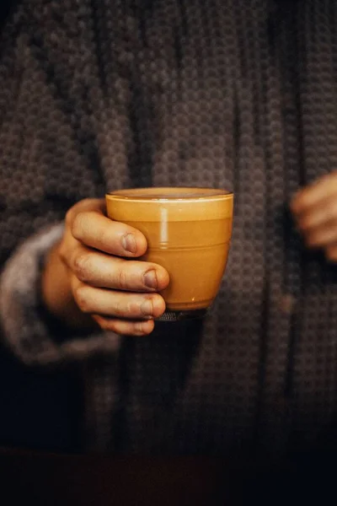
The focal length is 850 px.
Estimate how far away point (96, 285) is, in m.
0.541
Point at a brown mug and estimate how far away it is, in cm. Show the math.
Pixel: (180, 239)
Opposite edges: (155, 187), (211, 304)
Apparent size = √((211 − 155)² + (304 − 187)²) = 130 px
True size ≈ 7.9 cm
Distance from the camera = focal length × true size ÷ apparent size = 850 × 7.9 ÷ 130 = 51.7 cm
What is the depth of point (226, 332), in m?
0.718
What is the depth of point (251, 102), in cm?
71.2
